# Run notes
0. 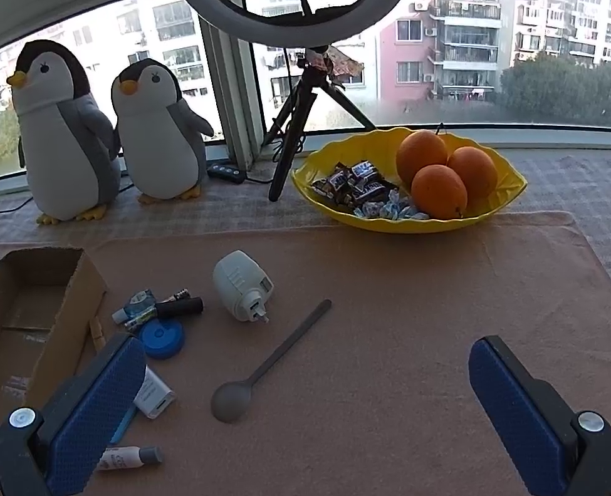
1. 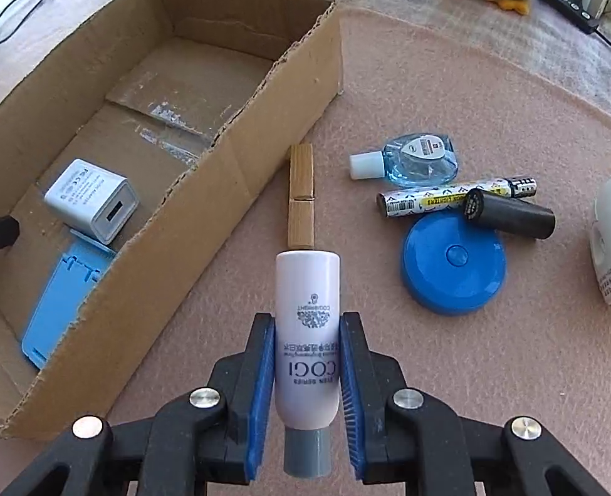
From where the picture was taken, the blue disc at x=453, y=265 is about 16 centimetres away.
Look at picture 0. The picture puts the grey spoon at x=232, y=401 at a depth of 33 centimetres.
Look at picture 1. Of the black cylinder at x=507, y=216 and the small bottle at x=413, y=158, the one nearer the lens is the black cylinder.
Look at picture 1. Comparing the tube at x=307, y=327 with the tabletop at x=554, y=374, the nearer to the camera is the tube.
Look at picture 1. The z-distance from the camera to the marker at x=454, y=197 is 17 centimetres.
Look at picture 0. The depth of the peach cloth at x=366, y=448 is 28 centimetres.
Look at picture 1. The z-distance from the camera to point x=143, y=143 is 22 centimetres.
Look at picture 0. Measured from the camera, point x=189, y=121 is 51 centimetres away.
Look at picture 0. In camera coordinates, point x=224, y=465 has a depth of 28 centimetres.
